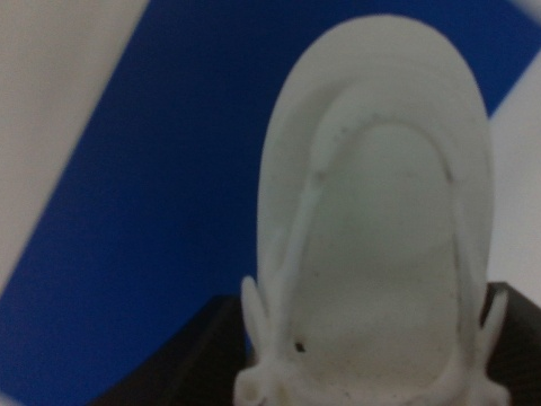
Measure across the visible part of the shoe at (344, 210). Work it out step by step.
Real size ~ 7.8 cm
Edges: (257, 210), (493, 210)
Size in pixels = 493 - 257 = 236 px
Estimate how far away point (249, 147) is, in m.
0.16
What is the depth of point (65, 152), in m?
0.17
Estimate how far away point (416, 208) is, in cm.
13.4
